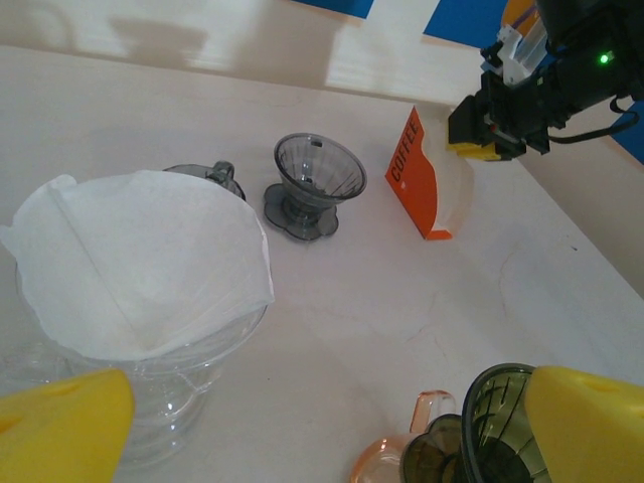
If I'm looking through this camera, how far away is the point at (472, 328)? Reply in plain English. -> Close to 46.3 centimetres.
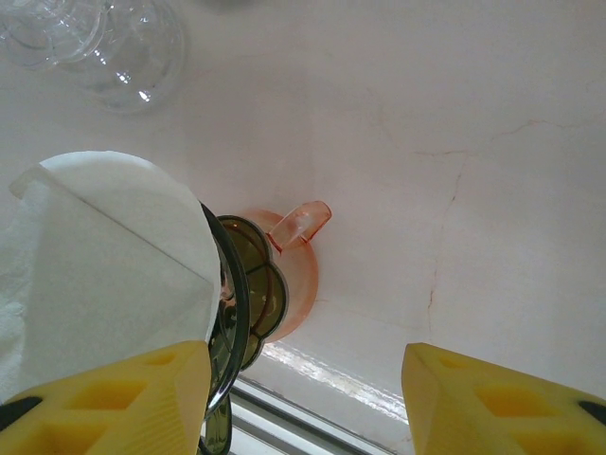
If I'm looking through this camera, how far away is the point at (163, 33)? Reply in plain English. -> Close to 33.4 centimetres.
